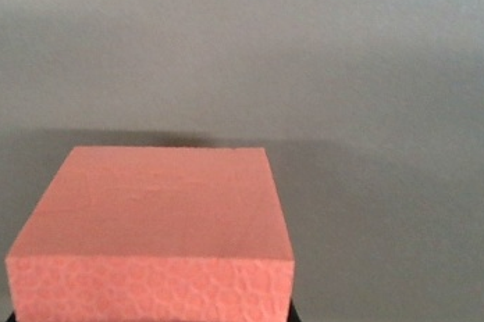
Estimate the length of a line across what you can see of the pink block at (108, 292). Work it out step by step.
Real span ≈ 5.9 cm
Edges: (11, 292), (289, 292)
Span in the image = 289 - 11 = 278 px
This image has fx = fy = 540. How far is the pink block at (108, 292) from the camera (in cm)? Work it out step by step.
Distance from the camera = focal length · real span / span in the image = 540 · 5.9 / 278 = 11.5 cm
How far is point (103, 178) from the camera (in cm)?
14.6
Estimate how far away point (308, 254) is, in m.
0.221
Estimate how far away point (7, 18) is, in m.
0.199
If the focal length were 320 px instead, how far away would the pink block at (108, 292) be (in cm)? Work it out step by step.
Distance from the camera = focal length · real span / span in the image = 320 · 5.9 / 278 = 6.8 cm
